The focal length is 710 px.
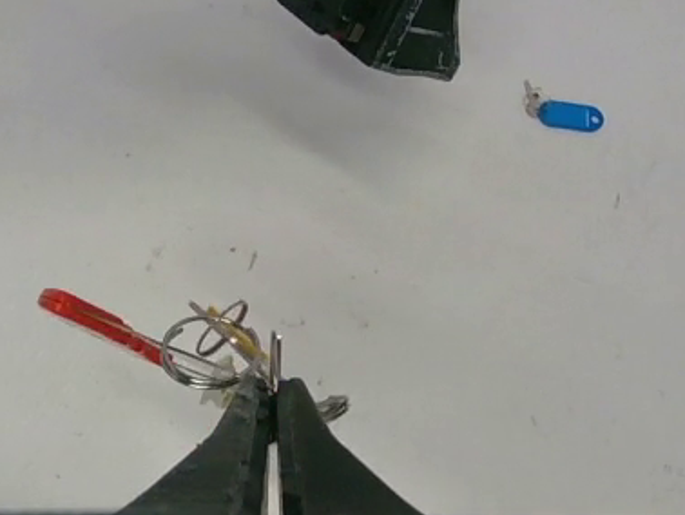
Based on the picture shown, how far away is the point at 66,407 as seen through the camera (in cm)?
44.6

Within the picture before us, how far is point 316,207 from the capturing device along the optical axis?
1.677 feet

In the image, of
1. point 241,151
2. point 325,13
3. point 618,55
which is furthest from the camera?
point 618,55

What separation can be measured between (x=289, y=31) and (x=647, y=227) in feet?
1.003

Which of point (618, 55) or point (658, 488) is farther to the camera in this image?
point (618, 55)

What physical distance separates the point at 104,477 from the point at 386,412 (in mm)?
187

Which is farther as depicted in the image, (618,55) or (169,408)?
(618,55)

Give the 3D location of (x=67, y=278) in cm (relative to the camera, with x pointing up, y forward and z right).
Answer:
(-1.4, 48.0, -19.2)

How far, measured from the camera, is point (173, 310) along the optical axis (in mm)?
476

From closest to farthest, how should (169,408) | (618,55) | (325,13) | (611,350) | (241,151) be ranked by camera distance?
(325,13) < (169,408) < (611,350) < (241,151) < (618,55)

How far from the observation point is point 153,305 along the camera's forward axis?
0.476 metres

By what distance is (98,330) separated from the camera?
466mm

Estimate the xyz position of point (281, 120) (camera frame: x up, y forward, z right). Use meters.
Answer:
(0.102, 0.536, -0.046)

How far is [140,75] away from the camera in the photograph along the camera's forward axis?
0.544 metres

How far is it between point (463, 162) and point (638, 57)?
171mm

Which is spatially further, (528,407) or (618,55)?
(618,55)

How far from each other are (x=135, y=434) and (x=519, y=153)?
33.9 cm

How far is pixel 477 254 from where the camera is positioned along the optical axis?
0.505 m

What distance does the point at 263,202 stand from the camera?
51.0 cm

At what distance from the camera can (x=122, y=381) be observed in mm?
455

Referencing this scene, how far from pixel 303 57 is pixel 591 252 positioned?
10.22 inches

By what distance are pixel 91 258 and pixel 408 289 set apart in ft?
0.732

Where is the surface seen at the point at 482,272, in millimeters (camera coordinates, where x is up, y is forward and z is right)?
(-11, 500, 96)
